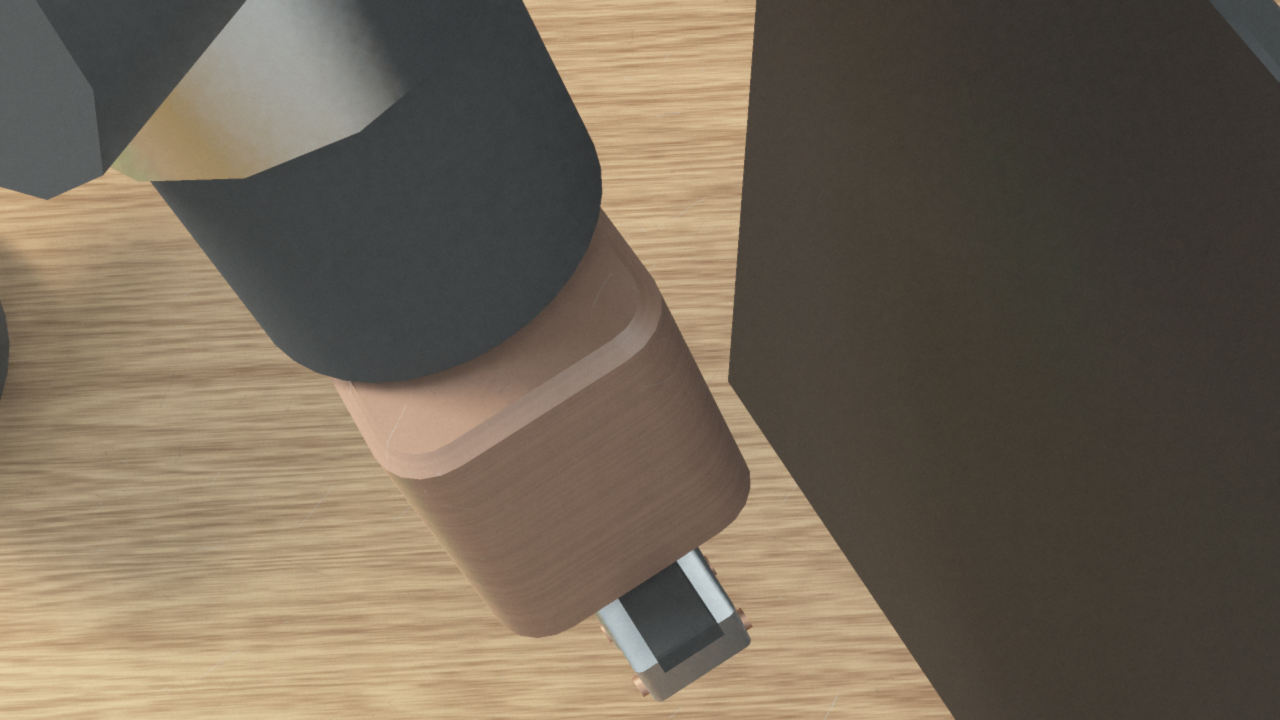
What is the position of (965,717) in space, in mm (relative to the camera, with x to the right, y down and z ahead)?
(88, 96, 586)

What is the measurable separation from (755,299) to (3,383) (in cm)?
34.0

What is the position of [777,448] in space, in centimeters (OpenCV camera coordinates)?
(4.0, 2.6, 62.8)

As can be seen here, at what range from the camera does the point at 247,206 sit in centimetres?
32.6

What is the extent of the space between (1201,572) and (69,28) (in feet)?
0.81

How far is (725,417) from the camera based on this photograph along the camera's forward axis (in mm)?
790

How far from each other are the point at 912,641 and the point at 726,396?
0.21 m

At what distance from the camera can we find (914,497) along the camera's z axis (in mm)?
536

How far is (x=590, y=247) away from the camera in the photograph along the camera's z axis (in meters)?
0.37

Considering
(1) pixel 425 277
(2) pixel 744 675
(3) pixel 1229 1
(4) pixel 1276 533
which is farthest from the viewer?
(2) pixel 744 675

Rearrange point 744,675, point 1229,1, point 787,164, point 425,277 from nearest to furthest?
point 1229,1, point 425,277, point 787,164, point 744,675

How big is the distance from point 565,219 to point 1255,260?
11.0 centimetres

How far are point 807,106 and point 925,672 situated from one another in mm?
194

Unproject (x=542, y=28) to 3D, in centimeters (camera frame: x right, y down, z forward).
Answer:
(-3.9, -13.2, 86.6)

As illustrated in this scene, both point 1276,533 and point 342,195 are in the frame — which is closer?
point 342,195

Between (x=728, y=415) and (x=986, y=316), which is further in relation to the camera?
(x=728, y=415)

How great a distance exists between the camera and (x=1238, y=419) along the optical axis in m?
0.36

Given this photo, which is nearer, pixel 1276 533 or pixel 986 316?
pixel 1276 533

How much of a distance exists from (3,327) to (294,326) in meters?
0.47

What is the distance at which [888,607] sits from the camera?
0.60 m

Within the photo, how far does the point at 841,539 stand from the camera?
2.010 ft

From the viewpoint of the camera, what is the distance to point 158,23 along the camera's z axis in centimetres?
25.1

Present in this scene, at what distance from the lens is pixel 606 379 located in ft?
1.18
